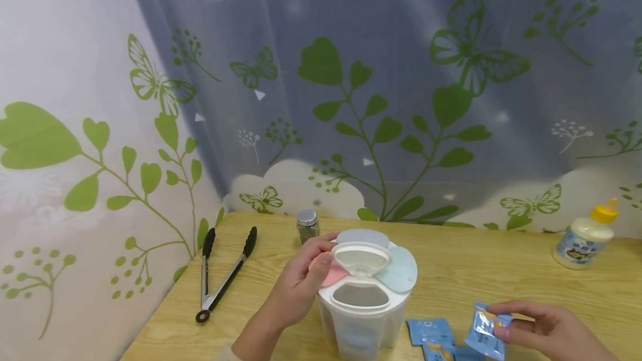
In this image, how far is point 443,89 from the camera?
46.1 centimetres

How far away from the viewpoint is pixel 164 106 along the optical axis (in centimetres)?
54.8

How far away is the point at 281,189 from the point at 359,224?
214 millimetres

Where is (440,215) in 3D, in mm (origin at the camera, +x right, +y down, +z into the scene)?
(281, 93, 656)

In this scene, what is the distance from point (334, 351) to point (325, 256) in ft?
0.713

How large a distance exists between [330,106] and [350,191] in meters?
0.228

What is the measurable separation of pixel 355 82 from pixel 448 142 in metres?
0.210

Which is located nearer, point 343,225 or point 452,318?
point 452,318

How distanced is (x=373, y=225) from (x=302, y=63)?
437 millimetres

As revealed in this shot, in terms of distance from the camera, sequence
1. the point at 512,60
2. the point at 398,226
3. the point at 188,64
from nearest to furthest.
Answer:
the point at 512,60 < the point at 188,64 < the point at 398,226

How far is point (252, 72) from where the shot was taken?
518mm

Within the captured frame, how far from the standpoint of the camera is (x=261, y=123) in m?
0.581

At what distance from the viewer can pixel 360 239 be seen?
0.401 metres

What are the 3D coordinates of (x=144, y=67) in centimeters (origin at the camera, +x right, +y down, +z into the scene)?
(-30.8, -22.0, 49.9)

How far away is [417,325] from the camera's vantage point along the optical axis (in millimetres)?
463

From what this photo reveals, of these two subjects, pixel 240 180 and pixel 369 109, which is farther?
pixel 240 180

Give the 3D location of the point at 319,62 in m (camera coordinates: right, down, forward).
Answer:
(-0.003, -0.224, 0.484)

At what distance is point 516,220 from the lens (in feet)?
2.020

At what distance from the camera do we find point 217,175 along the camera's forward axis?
2.339ft

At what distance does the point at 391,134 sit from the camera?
536 millimetres

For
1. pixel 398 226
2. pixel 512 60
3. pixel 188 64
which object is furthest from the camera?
pixel 398 226

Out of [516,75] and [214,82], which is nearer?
[516,75]

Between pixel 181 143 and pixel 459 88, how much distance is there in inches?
21.46
